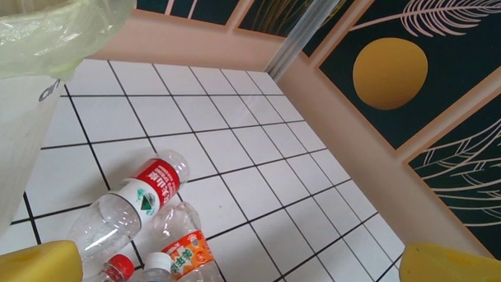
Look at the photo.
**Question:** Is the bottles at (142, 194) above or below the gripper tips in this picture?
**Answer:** above

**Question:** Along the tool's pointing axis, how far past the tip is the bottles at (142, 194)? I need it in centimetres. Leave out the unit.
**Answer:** 25.9

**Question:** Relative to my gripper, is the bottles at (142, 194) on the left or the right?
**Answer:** left

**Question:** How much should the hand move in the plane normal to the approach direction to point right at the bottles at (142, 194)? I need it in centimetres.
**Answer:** left 11.7 / down 16.7

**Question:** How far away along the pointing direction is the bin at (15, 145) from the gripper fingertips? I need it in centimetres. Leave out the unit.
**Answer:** 12.8

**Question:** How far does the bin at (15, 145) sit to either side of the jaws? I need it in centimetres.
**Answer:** left 15.4

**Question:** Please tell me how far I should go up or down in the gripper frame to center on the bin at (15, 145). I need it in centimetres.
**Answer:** down 3.1

